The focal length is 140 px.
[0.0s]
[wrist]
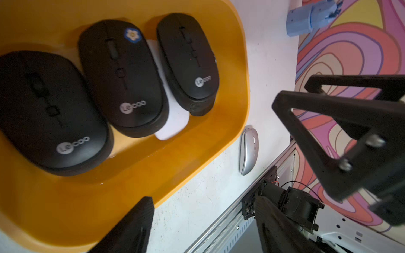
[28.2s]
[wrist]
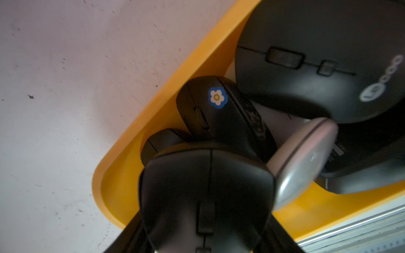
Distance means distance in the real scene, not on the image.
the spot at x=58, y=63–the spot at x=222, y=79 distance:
13.4 cm
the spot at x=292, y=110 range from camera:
8.4 cm
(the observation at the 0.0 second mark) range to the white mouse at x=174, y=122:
18.4 cm
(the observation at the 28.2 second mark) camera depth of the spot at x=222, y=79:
8.7 cm
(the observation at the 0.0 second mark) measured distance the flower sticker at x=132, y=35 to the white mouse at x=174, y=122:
9.6 cm
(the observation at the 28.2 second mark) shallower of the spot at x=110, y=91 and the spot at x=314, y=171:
the spot at x=314, y=171
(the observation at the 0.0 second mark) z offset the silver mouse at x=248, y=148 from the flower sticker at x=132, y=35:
20.0 cm
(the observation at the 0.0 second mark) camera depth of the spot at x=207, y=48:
15.7 cm
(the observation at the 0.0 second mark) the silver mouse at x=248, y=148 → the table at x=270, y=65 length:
21.0 cm
